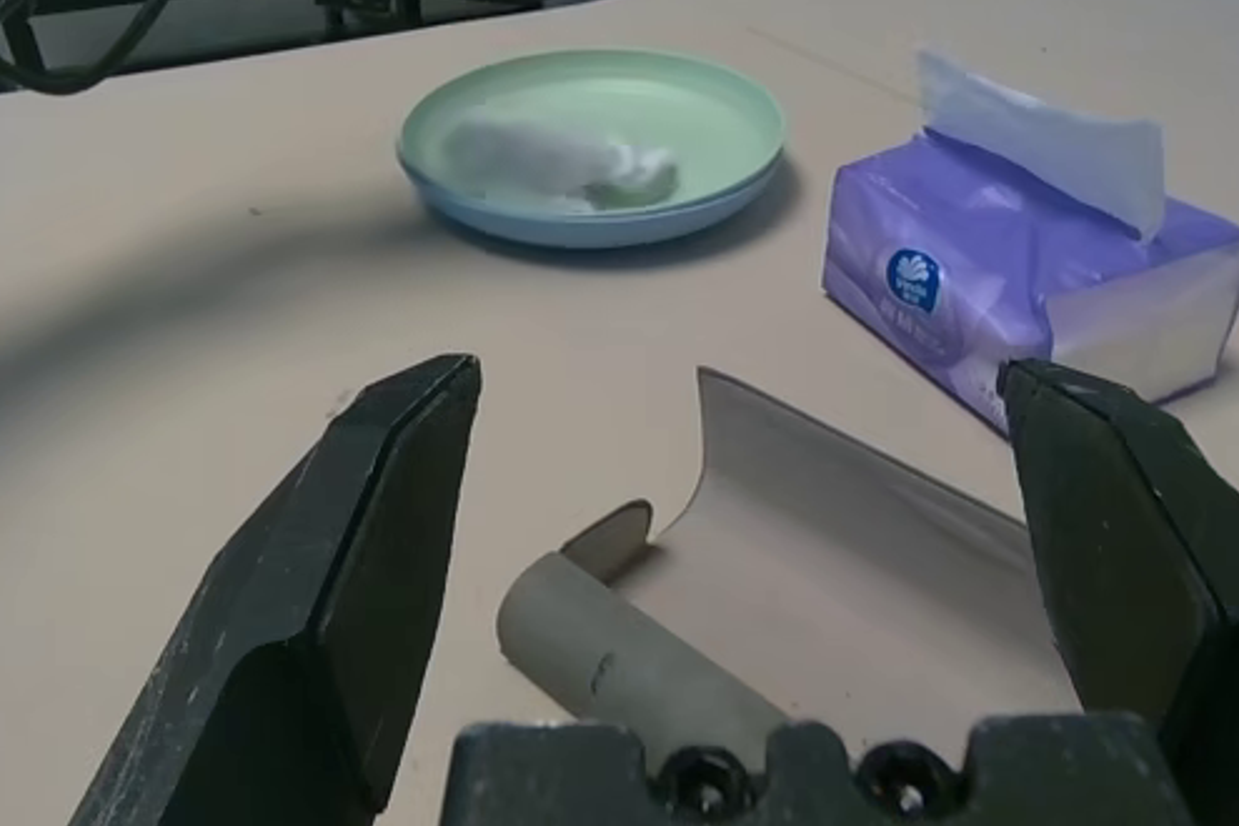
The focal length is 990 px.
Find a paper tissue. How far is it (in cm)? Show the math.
Position in the image: (1022, 231)
Edge pixels: (832, 199), (1231, 325)
Size in pixels = sqrt((1231 - 832)**2 + (325 - 199)**2) = 418 px
True size ~ 14.7 cm
Depth = focal length * true size / size in pixels = 990 * 14.7 / 418 = 34.8 cm
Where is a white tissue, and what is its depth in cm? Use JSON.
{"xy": [1105, 161], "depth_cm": 31.0}
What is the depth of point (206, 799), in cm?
6.7
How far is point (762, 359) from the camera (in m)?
0.370
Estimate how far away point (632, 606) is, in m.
0.241
